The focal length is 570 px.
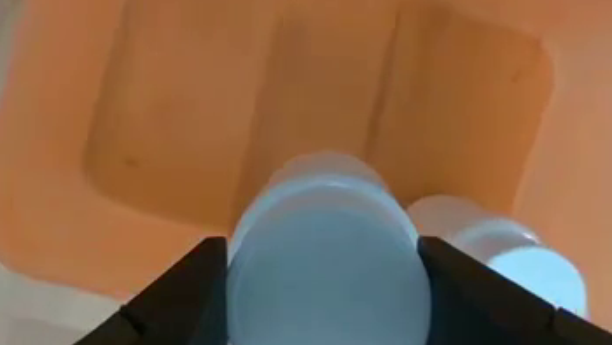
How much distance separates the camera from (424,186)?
0.23 metres

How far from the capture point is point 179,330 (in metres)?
0.07

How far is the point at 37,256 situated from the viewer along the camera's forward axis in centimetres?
21.2

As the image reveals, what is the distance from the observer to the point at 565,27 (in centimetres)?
22.6

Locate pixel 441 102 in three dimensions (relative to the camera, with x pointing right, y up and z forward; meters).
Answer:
(0.052, 0.027, 0.223)

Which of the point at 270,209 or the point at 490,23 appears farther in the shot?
the point at 490,23

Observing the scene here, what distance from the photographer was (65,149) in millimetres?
208

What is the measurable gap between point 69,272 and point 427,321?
16.0 centimetres

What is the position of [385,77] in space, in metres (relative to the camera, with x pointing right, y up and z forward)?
(0.030, 0.036, 0.219)

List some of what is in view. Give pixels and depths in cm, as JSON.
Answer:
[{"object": "basket", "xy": [319, 69], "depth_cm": 21.6}]

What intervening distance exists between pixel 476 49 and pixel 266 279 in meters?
0.16

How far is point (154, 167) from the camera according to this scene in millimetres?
213

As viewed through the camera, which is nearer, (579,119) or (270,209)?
(270,209)

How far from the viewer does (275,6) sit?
211 millimetres

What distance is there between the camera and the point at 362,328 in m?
0.10

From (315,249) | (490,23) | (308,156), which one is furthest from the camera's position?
(490,23)

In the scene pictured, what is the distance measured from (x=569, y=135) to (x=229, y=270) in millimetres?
180

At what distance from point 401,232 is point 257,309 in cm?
2.8
